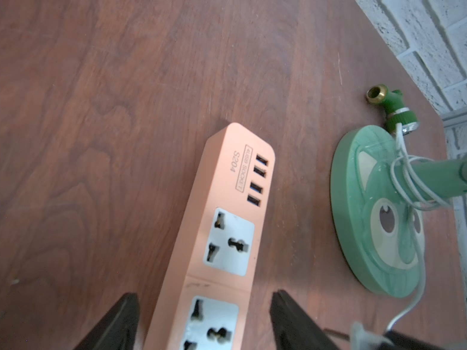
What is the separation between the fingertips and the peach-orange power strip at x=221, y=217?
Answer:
0.043 metres
